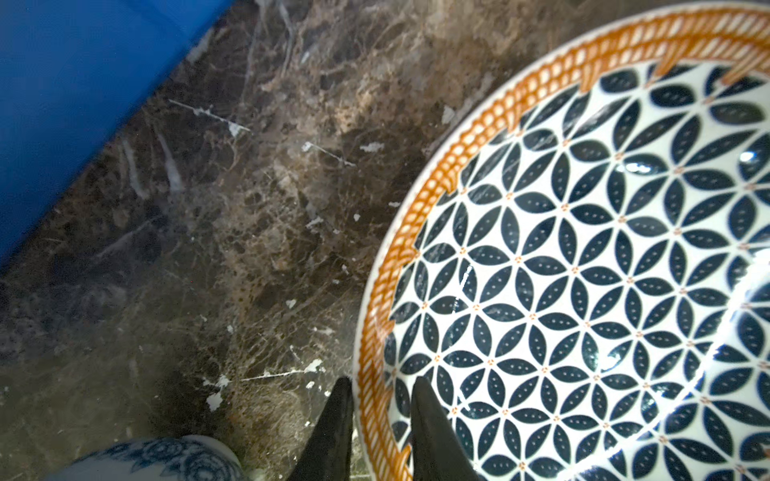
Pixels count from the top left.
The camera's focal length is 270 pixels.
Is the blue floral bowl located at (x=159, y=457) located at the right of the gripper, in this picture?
nope

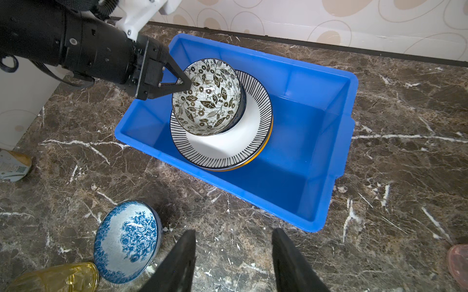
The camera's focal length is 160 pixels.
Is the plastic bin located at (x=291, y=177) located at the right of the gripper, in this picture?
yep

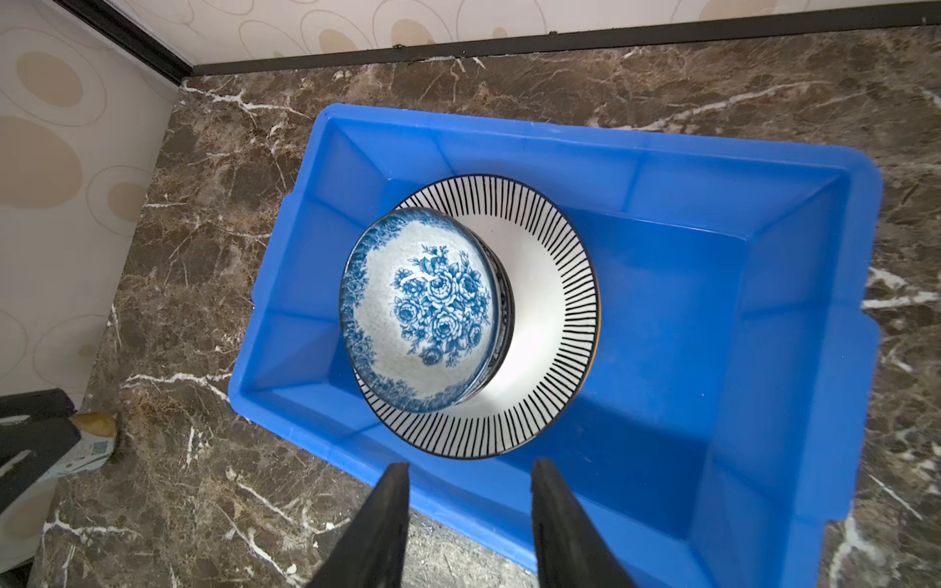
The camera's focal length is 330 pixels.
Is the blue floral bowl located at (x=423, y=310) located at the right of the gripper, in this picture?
nope

